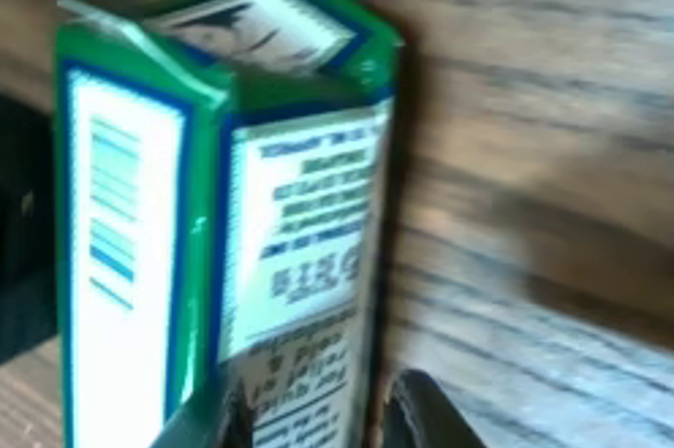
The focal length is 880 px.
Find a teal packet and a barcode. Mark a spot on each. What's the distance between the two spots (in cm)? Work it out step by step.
Teal packet: pixel (224, 88), depth: about 8.5 cm
Barcode: pixel (115, 150), depth: about 9.4 cm
Difference in the image plane: about 1.4 cm
Depth difference = 9.4 - 8.5 = 0.9 cm
Distance = sqrt(difference in the image plane^2 + depth difference^2) = sqrt(1.4^2 + 0.9^2) = 1.7 cm
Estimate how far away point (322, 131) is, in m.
0.093
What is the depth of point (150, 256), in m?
0.094
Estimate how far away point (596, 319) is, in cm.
10.2
